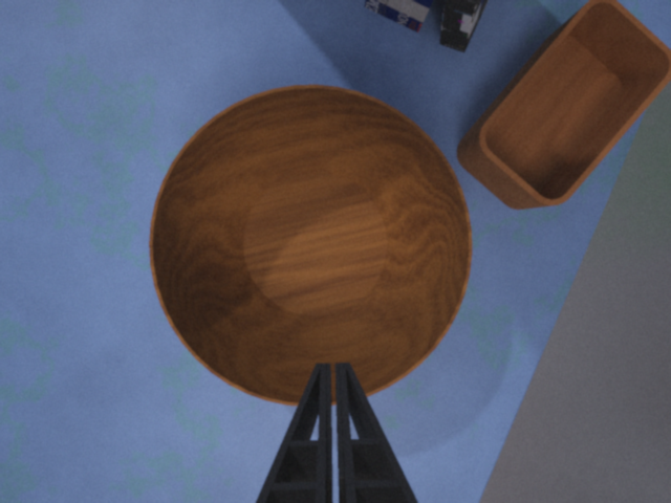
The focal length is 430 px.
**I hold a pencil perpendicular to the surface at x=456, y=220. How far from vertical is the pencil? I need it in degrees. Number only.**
84

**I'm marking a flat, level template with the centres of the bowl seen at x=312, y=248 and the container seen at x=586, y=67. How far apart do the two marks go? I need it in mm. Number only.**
175

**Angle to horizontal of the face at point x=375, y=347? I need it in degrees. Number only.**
65

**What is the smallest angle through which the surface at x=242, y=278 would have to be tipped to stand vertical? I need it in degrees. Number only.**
45

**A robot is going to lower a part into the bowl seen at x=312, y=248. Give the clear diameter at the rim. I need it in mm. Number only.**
159

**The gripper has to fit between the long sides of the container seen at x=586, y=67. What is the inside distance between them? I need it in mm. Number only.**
60

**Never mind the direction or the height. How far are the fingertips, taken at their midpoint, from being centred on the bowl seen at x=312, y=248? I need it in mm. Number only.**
32

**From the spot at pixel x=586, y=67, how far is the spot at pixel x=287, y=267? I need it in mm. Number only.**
242

